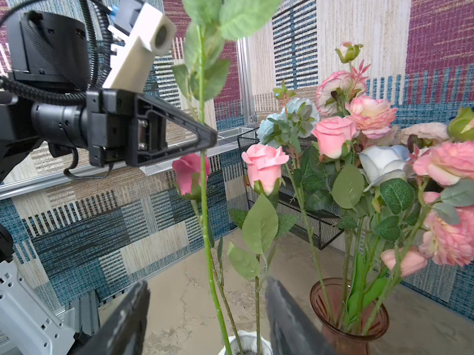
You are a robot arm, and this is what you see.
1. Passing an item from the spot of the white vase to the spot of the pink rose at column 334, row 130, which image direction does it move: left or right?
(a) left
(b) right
b
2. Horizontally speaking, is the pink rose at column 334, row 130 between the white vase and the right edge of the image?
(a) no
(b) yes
b
